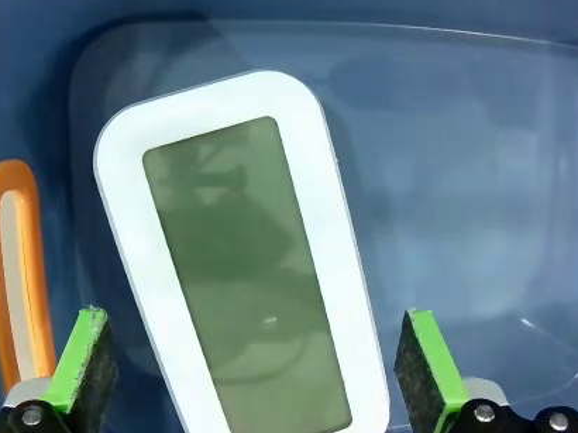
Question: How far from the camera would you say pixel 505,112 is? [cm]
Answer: Roughly 21.6 cm from the viewpoint.

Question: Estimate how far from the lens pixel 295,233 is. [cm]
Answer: Estimated at 15.7 cm.

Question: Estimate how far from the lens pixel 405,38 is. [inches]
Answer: 8.0 in.

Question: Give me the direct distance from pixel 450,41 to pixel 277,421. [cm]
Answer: roughly 16.8 cm

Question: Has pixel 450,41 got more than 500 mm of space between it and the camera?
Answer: No

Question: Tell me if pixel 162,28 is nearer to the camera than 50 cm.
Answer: Yes

